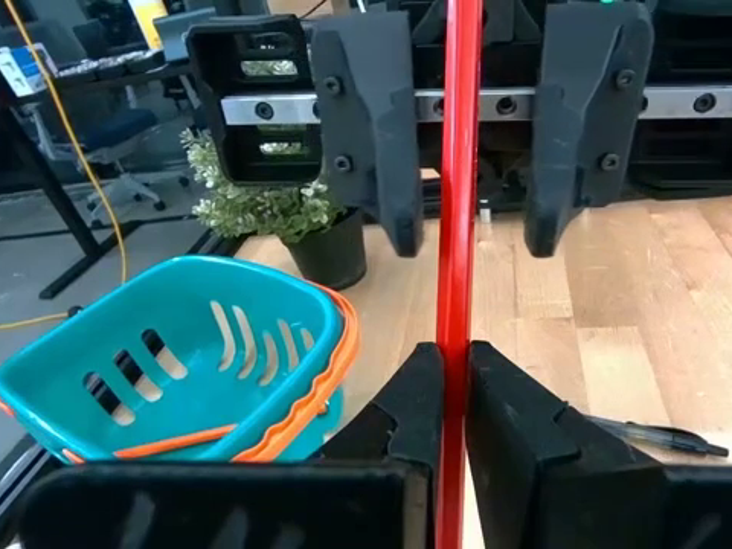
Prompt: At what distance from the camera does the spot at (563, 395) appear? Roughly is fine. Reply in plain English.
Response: It's roughly 33 cm from the lens.

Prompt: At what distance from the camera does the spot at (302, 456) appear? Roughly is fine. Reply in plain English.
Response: It's roughly 32 cm from the lens.

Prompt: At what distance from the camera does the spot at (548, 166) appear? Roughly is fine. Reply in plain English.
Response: It's roughly 11 cm from the lens.

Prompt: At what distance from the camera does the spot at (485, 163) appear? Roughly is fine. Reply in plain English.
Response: It's roughly 18 cm from the lens.

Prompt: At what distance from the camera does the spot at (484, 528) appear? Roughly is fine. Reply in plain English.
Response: It's roughly 8 cm from the lens.

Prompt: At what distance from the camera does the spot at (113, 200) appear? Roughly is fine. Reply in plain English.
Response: It's roughly 367 cm from the lens.

